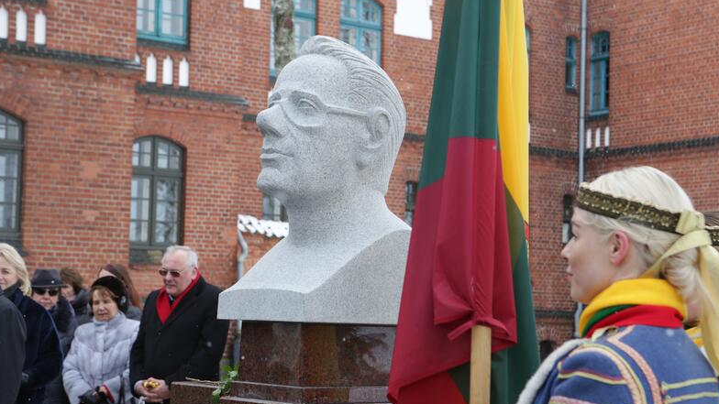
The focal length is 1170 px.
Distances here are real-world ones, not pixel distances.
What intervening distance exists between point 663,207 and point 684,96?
20.4m

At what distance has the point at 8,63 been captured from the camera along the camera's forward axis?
16.2 m

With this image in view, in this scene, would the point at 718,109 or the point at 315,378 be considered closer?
the point at 315,378

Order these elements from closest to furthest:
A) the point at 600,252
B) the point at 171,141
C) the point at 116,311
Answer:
the point at 600,252 < the point at 116,311 < the point at 171,141

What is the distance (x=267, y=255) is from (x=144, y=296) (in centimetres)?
1246

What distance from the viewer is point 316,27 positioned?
70.0 feet

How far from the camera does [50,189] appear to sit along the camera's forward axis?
1624 centimetres

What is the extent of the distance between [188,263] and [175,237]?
39.6 ft

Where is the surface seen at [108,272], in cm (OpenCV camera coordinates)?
(-191, 54, 891)

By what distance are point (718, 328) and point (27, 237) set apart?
14392 millimetres

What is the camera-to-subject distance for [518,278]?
12.9 feet

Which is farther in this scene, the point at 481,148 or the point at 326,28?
the point at 326,28

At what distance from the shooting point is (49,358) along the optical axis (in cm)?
652

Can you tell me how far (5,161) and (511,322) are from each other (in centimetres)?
1391

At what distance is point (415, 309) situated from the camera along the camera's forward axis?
12.5ft

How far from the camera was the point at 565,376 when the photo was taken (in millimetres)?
2563

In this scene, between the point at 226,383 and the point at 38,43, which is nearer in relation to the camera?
the point at 226,383

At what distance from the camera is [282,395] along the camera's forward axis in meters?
5.45

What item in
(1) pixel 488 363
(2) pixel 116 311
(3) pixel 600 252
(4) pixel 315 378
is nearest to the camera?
(3) pixel 600 252

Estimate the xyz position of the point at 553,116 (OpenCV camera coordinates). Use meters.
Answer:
(4.05, -1.78, 24.46)

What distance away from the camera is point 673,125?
73.9ft

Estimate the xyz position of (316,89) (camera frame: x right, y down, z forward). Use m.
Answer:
(-0.21, -0.55, 5.76)

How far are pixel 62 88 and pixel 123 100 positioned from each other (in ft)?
2.87
